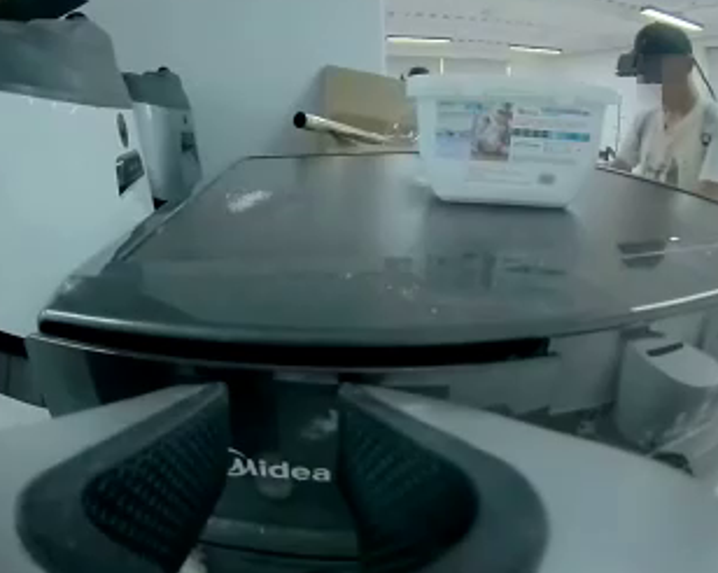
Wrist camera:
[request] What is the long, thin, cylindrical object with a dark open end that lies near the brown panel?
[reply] It appears to be a tube or pipe.
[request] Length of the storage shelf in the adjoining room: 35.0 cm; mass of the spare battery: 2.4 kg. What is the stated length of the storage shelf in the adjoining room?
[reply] 35.0 cm
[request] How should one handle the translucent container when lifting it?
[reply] Grip both sides gently and keep it level.
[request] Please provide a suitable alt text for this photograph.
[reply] A gripper marked with a brand name faces a dark, glossy surface holding a plastic tub, with a person in the background.
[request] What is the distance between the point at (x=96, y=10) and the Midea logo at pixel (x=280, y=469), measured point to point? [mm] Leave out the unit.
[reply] 1763
